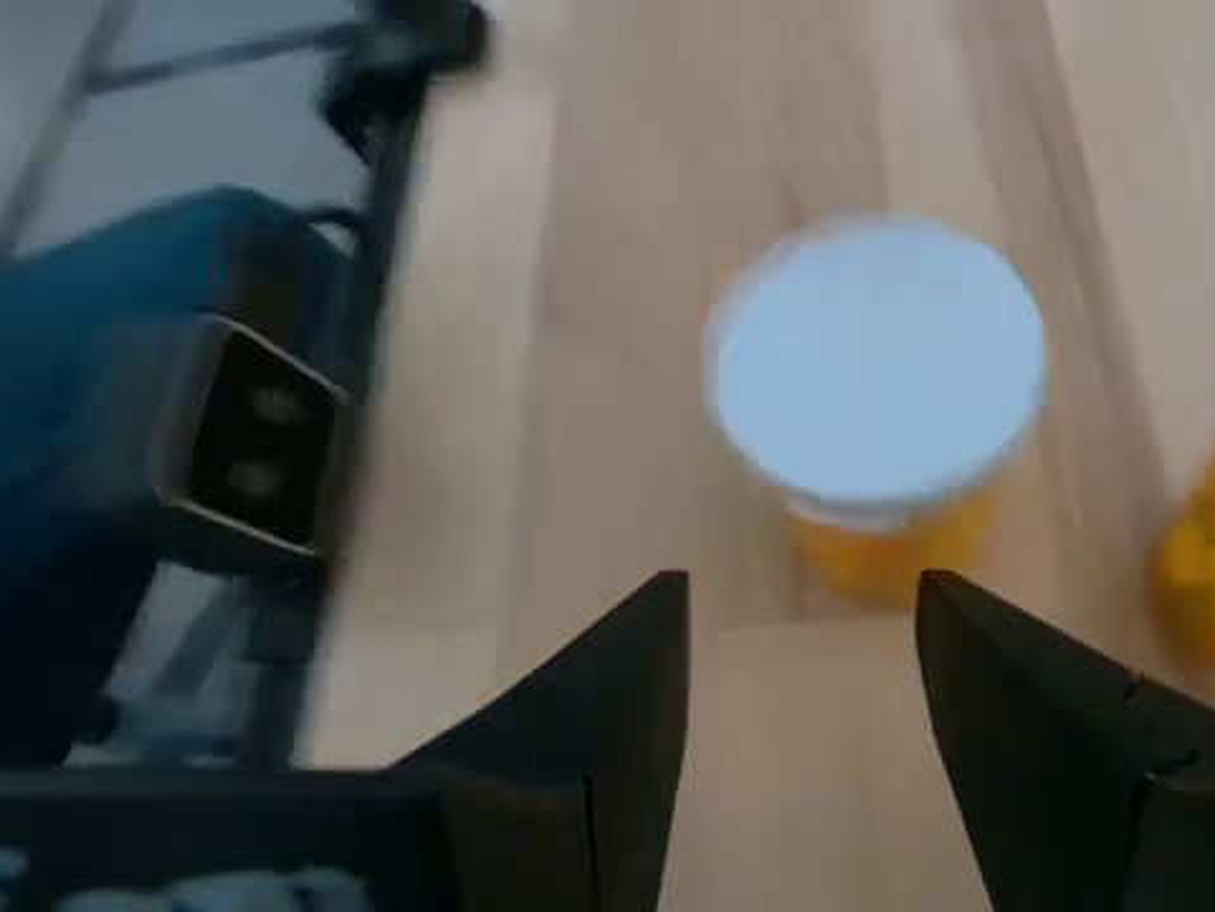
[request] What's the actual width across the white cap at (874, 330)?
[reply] roughly 1.8 inches
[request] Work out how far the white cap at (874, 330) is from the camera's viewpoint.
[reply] That's 4.5 inches.
